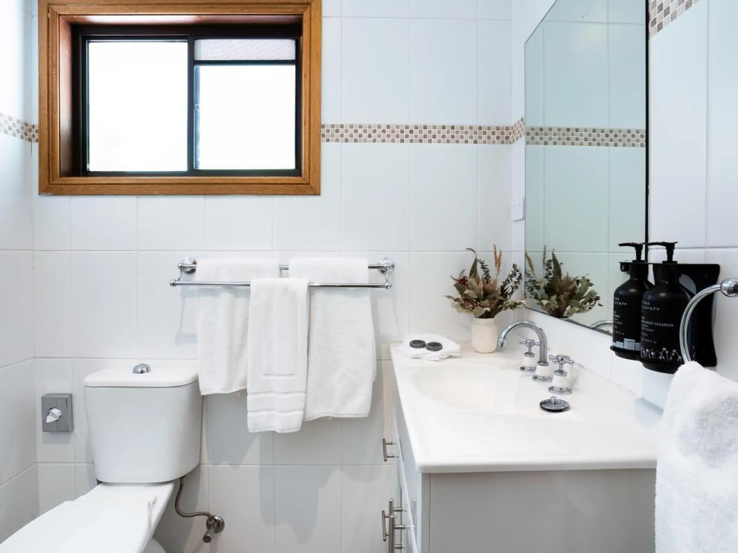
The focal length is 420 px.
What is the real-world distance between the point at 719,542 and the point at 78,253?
186 centimetres

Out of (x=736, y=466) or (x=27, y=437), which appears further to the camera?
(x=27, y=437)

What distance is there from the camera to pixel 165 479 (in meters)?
1.43

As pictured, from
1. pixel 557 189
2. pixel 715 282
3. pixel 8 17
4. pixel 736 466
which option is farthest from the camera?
pixel 8 17

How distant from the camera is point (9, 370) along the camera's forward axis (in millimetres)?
1465

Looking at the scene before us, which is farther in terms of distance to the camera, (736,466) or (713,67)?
(713,67)

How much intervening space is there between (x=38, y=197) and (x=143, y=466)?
3.42ft

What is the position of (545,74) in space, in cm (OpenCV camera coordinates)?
(54, -61, 125)

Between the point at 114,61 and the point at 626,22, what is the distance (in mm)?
1782

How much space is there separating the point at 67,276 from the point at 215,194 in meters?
0.62

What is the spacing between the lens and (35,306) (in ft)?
5.13

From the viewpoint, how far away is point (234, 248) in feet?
5.07

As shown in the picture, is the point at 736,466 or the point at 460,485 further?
the point at 460,485

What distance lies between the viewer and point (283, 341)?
140 centimetres

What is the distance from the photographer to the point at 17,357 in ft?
4.91

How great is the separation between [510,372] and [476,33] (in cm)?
121

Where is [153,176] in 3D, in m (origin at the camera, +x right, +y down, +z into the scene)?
(-0.81, -0.38, 1.58)

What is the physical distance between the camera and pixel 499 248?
155cm

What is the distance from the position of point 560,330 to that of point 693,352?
0.55m

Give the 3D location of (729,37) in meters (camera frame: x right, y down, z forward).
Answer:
(0.55, -0.37, 0.62)

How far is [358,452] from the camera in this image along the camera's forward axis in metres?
1.56

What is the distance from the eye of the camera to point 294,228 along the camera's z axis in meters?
1.54

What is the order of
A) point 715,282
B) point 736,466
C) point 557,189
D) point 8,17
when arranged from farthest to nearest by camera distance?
point 8,17
point 557,189
point 715,282
point 736,466
